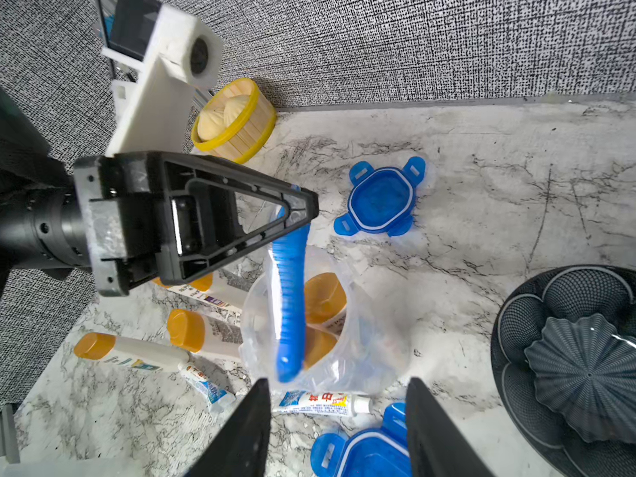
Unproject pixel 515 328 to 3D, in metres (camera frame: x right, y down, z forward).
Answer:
(0.140, 0.059, 0.195)

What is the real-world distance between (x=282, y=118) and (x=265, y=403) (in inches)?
21.86

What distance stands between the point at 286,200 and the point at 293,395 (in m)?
0.220

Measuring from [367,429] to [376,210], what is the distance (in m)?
0.215

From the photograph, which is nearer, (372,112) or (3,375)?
(372,112)

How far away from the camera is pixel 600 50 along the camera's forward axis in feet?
0.823

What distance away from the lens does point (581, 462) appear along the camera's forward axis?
0.151 meters

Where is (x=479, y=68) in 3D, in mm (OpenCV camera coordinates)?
(192, -189, 325)

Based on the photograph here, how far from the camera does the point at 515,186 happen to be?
0.278 meters

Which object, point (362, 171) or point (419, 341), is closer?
point (419, 341)

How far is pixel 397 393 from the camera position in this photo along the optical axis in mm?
255

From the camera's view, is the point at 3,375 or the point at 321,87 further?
the point at 3,375

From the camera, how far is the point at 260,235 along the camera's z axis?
0.158m

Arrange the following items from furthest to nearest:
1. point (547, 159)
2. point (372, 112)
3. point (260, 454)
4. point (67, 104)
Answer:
point (67, 104) → point (372, 112) → point (547, 159) → point (260, 454)

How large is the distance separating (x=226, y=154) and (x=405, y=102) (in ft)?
1.093

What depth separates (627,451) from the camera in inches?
6.07

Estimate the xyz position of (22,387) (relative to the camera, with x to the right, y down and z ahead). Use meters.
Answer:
(-0.611, 0.290, 0.654)

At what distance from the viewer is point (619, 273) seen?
164mm

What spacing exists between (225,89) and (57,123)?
330 mm

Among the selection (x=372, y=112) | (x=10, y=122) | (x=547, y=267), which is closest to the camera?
(x=10, y=122)

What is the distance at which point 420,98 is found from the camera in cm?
40.0

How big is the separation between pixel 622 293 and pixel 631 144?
159 mm

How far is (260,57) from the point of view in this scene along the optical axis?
541 millimetres
